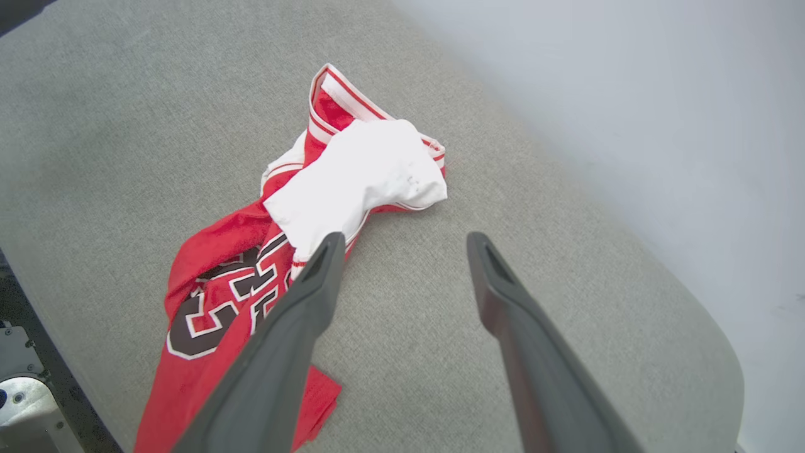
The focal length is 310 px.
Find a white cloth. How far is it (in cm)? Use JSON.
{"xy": [373, 170], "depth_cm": 24.0}
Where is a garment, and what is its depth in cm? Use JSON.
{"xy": [236, 268], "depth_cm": 23.0}
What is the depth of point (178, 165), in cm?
27.0
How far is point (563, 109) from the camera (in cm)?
52.2
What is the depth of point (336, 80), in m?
0.275
